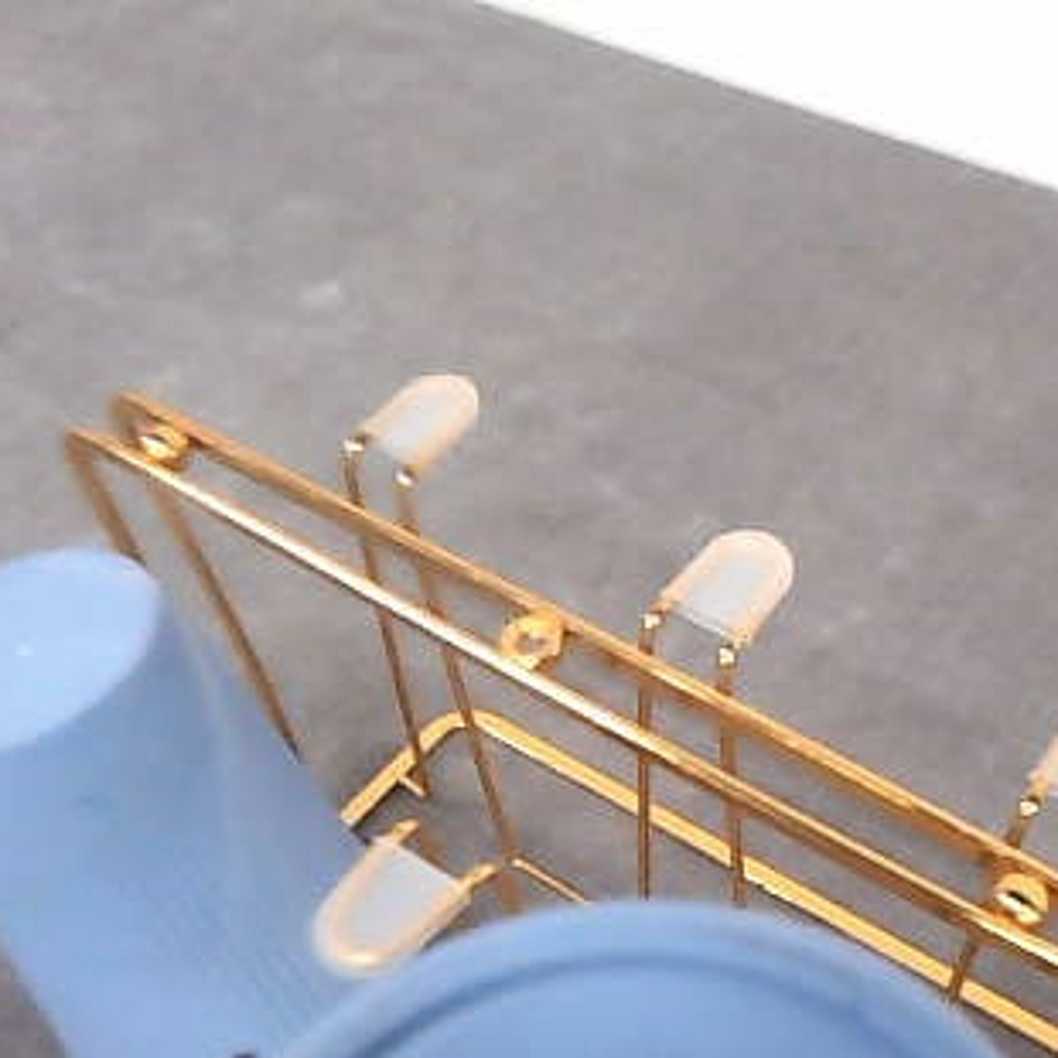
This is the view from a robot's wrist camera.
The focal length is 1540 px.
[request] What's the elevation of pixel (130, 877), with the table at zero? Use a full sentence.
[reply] Relative to the table, the height of pixel (130, 877) is 11.2 centimetres.
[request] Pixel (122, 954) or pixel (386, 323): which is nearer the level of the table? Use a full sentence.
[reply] Of pixel (122, 954) and pixel (386, 323), pixel (386, 323) is lower.
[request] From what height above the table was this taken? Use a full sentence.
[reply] The camera is 36.3 centimetres above the table.
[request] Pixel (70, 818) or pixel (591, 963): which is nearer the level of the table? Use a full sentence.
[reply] Of pixel (70, 818) and pixel (591, 963), pixel (70, 818) is lower.
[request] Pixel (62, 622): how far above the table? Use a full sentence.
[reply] Pixel (62, 622) is 14.3 centimetres above the table.
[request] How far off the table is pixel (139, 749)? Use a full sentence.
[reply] Relative to the table, the height of pixel (139, 749) is 13.2 centimetres.
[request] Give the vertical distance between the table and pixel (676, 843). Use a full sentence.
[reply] Pixel (676, 843) is 0.0 centimetres above the table.
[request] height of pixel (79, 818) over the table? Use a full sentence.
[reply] Pixel (79, 818) is 12.6 centimetres above the table.
